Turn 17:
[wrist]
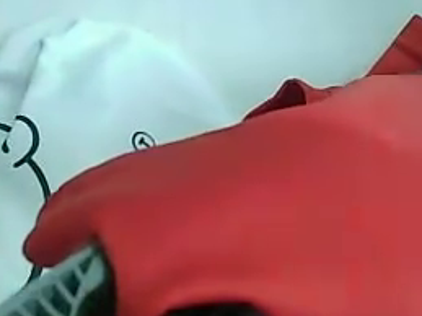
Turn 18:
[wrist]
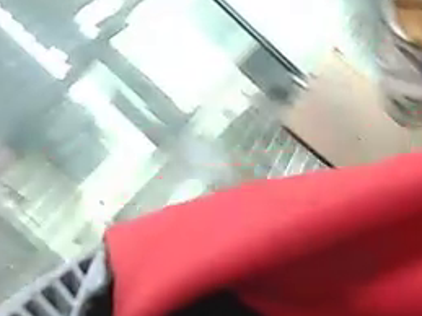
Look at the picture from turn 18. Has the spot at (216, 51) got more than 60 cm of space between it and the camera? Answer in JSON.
{"value": true}
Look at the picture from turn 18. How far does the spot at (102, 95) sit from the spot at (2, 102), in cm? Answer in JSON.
{"value_cm": 19.1}
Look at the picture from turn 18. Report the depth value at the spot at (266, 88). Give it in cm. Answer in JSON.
{"value_cm": 140.0}
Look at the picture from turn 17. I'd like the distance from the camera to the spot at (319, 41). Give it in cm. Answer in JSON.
{"value_cm": 34.5}
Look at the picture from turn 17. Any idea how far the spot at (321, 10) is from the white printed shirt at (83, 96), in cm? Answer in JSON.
{"value_cm": 12.0}
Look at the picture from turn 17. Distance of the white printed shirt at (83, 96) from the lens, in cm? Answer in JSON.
{"value_cm": 31.6}
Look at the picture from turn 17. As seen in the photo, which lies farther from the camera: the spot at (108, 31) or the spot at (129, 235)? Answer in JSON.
{"value": "spot at (108, 31)"}
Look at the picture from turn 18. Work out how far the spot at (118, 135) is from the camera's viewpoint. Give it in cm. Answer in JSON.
{"value_cm": 103.2}
